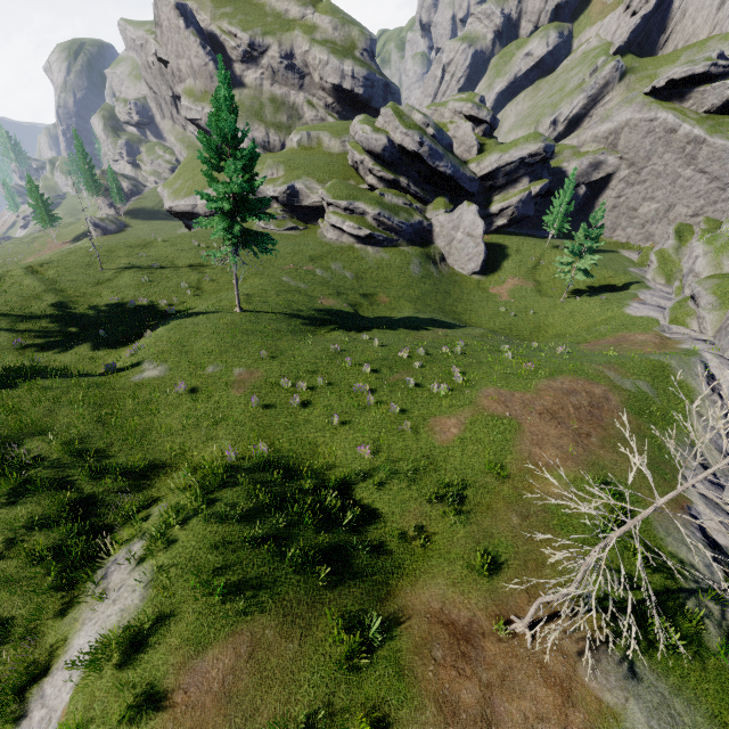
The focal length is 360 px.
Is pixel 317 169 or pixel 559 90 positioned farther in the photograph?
pixel 559 90

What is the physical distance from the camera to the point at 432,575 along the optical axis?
11328 millimetres

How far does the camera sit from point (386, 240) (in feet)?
157

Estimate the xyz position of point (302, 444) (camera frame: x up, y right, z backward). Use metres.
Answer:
(-3.69, -2.85, -16.75)

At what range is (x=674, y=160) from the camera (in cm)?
5069

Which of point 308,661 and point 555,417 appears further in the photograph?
point 555,417

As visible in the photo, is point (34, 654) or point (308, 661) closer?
point (308, 661)

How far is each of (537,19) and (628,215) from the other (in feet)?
174

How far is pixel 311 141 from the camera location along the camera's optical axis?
5703cm

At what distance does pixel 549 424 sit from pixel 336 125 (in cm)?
5999

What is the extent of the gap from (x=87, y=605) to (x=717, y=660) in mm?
16683

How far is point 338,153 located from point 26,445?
56337 mm

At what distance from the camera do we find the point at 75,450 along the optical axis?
49.2 ft

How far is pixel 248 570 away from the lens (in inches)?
402

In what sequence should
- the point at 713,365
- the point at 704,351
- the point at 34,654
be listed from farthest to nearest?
the point at 704,351 → the point at 713,365 → the point at 34,654

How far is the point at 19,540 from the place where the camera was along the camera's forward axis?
11.8 m

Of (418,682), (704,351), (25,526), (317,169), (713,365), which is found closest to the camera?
(418,682)

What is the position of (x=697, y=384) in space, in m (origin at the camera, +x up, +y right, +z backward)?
(-1.20, 20.12, -22.02)

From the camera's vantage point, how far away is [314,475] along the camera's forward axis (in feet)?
49.5

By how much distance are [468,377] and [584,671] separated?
15.2 meters

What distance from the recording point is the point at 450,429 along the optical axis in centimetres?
1738

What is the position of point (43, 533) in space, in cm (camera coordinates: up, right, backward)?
(-562, -1065, -1211)

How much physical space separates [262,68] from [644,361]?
2817 inches
